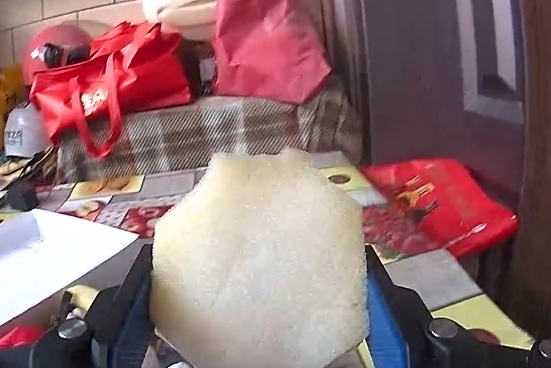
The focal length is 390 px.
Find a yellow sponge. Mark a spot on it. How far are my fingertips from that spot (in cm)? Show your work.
Where the fingertips would meet: pixel (260, 259), depth ≈ 12.9 cm
Yellow sponge: pixel (259, 267), depth ≈ 10.6 cm
Ahead = object depth - fingertip depth = 10.6 - 12.9 = -2.3 cm
Right of the fingertips ≈ 0.0 cm
Down from the fingertips ≈ -0.4 cm
Distance = √(ahead² + right² + down²) = √((-2.3)² + 0.0² + (-0.4)²) = 2.3 cm
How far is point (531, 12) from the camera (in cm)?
32.2
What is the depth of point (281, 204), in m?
0.12
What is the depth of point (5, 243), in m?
0.49
